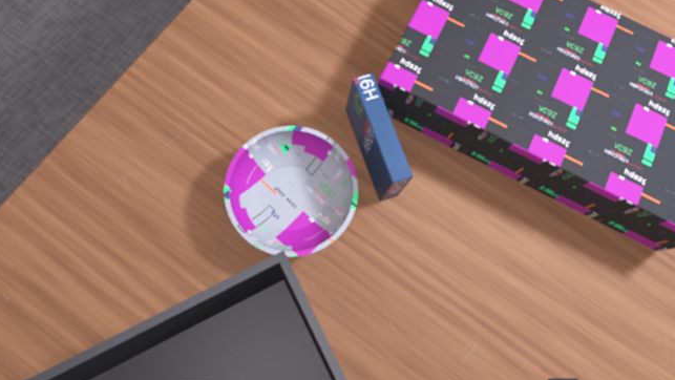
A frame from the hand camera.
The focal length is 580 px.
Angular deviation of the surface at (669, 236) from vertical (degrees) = 0
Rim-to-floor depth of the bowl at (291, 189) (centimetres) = 3.0
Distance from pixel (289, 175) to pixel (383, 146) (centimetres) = 8.8
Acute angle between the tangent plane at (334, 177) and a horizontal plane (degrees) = 48
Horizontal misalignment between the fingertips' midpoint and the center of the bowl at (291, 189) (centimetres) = 11.0
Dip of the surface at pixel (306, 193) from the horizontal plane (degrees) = 0
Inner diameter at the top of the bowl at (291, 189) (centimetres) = 8.8
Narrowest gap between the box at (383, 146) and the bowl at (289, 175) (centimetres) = 1.6
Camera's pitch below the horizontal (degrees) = 77
